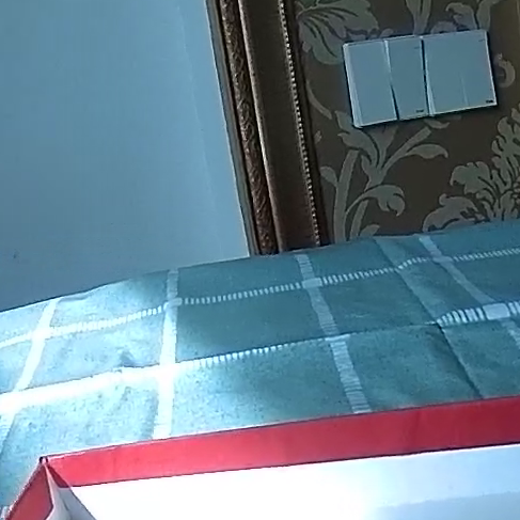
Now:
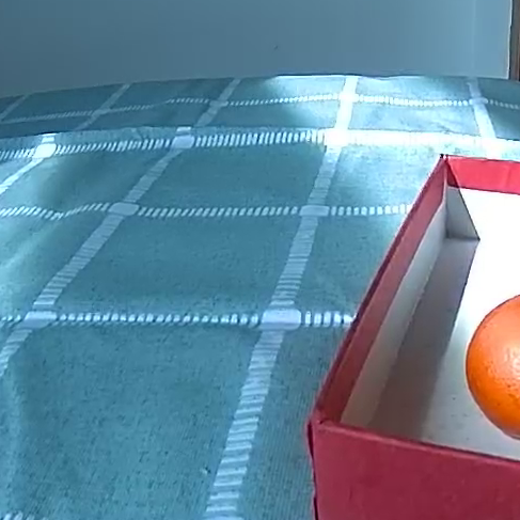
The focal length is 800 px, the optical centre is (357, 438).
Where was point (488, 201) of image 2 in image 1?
[100, 494]
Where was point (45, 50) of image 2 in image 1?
out of view
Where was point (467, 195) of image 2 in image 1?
[79, 493]
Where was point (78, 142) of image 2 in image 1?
out of view
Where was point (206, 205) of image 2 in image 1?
out of view
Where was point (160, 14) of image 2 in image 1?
out of view
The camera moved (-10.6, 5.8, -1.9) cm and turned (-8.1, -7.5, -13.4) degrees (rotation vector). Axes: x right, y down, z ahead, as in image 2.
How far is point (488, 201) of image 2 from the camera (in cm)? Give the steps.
Match in image 1: (100, 494)
Lens distortion: too large to triangulate
Depth: about 30.9 cm
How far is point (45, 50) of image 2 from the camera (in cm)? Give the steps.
Match in image 1: out of view, so can't triangulate
Depth: about 71.6 cm
